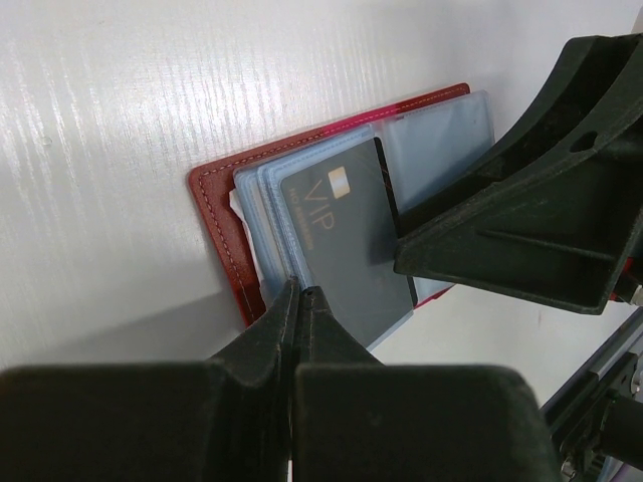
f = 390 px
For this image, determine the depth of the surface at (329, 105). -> approximately 16.5 centimetres
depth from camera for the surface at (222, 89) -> approximately 13.7 centimetres
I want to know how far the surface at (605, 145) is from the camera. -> approximately 12.9 centimetres
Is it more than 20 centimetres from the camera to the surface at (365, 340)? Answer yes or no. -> no
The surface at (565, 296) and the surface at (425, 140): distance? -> approximately 9.0 centimetres
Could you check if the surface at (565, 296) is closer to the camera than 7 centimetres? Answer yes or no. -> no
